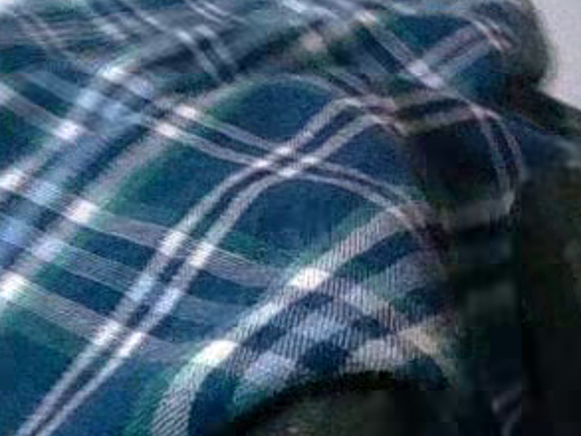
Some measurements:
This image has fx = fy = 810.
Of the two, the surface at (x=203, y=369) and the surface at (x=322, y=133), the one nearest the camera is the surface at (x=203, y=369).
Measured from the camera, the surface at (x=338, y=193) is 9.0 cm away.
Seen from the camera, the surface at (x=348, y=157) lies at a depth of 9.8 cm.
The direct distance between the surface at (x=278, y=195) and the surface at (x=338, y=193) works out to 0.9 cm.
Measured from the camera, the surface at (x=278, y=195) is 9.6 cm away.
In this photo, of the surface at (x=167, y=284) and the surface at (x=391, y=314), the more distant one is the surface at (x=167, y=284).
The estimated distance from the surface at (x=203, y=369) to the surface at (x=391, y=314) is 1.7 cm.
